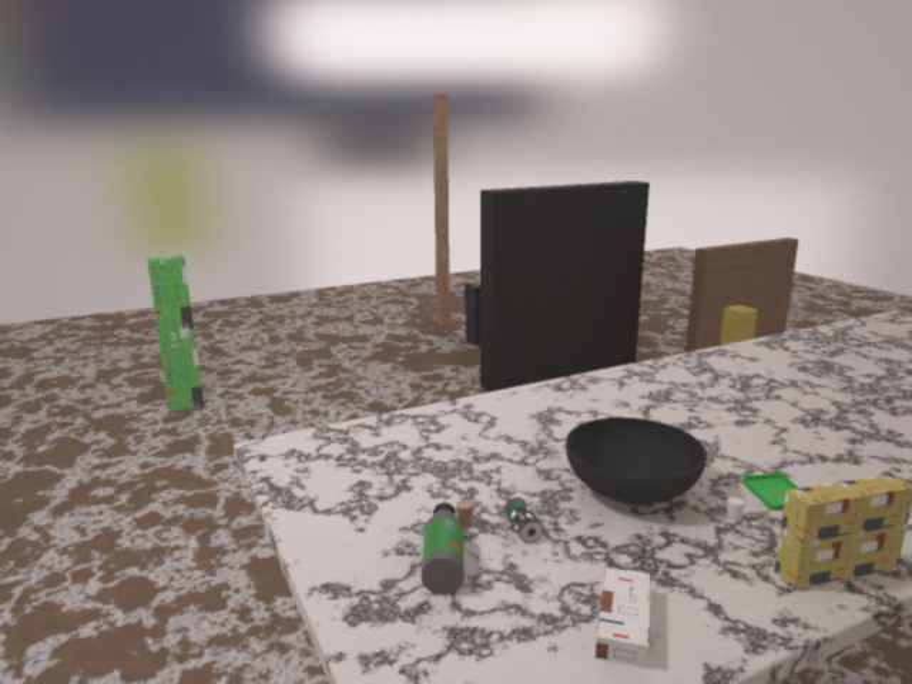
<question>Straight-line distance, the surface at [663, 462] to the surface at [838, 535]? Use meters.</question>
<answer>about 0.29 meters</answer>
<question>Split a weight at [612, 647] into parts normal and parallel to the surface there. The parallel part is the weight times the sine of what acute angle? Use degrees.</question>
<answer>about 89°</answer>
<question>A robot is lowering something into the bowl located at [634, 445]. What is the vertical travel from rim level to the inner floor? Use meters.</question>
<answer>about 0.07 meters</answer>
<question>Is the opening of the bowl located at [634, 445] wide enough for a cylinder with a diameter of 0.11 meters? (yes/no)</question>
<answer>yes</answer>
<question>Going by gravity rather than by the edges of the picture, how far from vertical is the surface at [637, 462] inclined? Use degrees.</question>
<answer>about 57°</answer>
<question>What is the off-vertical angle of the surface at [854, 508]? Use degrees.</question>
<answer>about 0°</answer>
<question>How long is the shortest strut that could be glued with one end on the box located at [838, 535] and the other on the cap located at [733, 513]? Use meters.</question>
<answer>about 0.11 meters</answer>
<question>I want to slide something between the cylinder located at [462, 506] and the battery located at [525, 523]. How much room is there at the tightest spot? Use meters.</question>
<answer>about 0.04 meters</answer>
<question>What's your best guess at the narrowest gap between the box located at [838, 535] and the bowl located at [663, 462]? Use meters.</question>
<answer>about 0.13 meters</answer>
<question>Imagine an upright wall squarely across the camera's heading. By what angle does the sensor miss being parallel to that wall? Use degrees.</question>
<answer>about 18°</answer>
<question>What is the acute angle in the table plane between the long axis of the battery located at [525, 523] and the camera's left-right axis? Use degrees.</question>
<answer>about 74°</answer>
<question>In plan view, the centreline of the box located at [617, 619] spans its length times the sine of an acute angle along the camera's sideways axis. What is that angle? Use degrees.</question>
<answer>about 16°</answer>
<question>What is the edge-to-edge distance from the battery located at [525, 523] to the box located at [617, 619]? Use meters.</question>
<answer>about 0.11 meters</answer>
